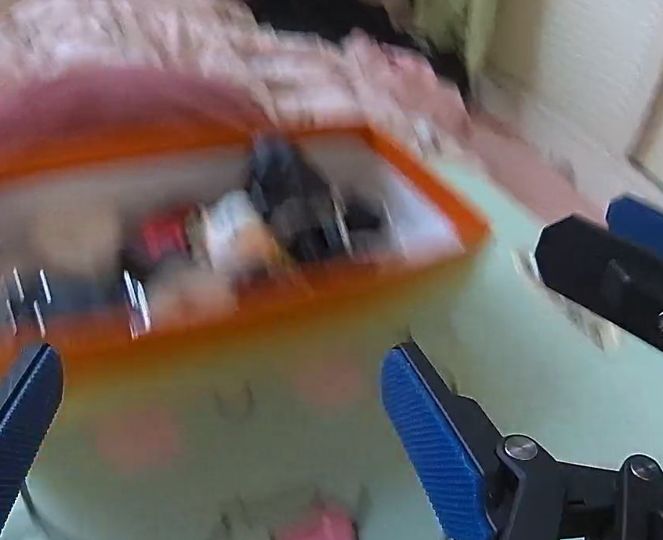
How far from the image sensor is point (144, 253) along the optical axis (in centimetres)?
22.8

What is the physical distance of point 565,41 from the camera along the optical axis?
37.35 inches

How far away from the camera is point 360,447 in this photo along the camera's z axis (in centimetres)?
20.9

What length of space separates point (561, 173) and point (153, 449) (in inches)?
44.75

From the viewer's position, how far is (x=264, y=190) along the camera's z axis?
245mm

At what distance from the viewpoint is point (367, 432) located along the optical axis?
216 millimetres

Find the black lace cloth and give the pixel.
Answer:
(293, 198)

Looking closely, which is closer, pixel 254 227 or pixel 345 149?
pixel 254 227

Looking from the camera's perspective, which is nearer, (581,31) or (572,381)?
(572,381)

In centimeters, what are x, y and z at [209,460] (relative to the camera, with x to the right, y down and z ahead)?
(-4.8, 8.1, 18.9)

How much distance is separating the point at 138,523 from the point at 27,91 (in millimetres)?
328

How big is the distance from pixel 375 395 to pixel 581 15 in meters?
1.057

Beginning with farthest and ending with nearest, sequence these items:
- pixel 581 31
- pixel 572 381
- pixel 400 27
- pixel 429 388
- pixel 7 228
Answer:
pixel 400 27, pixel 581 31, pixel 572 381, pixel 7 228, pixel 429 388

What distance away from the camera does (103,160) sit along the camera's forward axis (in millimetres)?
228

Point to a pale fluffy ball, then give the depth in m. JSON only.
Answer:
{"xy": [66, 238], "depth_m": 0.238}

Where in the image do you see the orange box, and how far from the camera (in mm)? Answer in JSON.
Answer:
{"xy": [426, 198], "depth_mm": 278}

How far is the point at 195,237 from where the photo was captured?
9.27 inches

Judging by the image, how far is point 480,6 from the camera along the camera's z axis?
3.403 ft

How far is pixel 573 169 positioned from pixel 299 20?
2.801 ft

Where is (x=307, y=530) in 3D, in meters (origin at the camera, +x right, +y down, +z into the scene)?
(-0.004, 0.105, 0.176)
